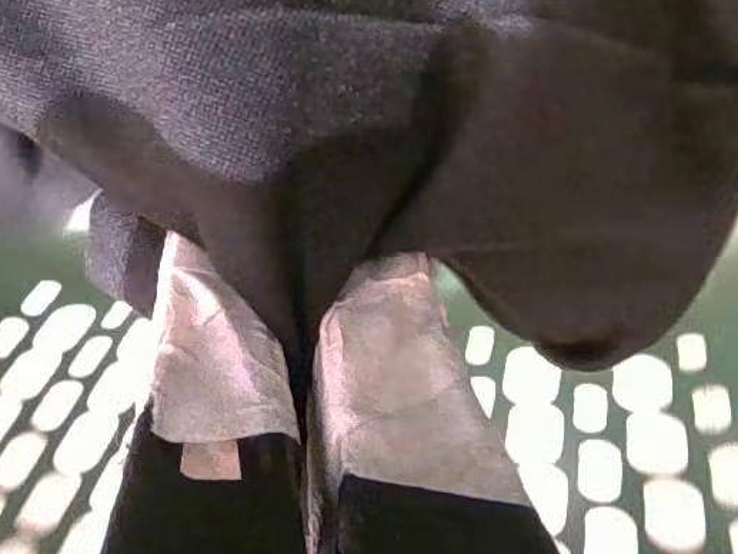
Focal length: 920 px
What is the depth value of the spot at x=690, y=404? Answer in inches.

Depth: 12.9 in.

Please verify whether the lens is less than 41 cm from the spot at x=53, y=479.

yes

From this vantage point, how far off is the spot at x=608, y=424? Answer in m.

0.333 m or so.

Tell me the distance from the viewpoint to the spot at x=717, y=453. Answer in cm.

30.9 cm from the camera.

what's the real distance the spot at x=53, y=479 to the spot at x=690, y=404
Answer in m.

That's roughly 0.209 m.

